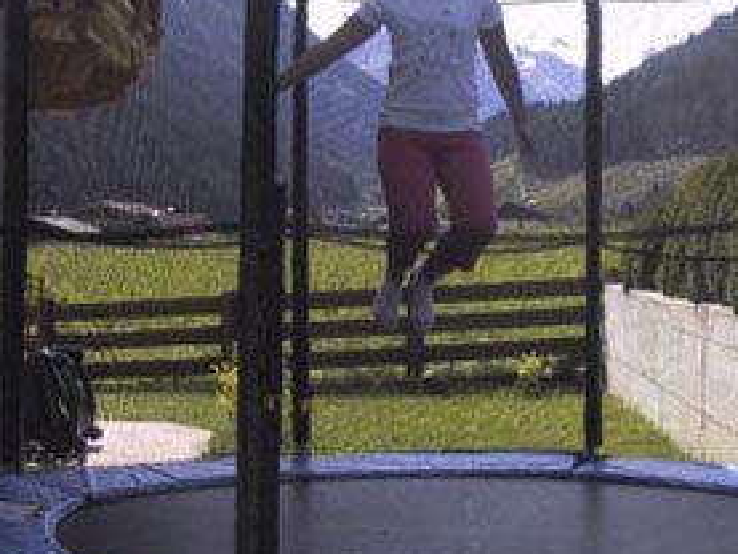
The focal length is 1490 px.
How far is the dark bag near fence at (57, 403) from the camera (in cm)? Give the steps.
Edge pixels: (58, 343), (63, 462)
True size ≈ 35.6 cm
Size in pixels = √((63 - 58)² + (462 - 343)²) = 119 px
Depth = focal length · true size / size in pixels = 1490 · 35.6 / 119 = 445.7 cm
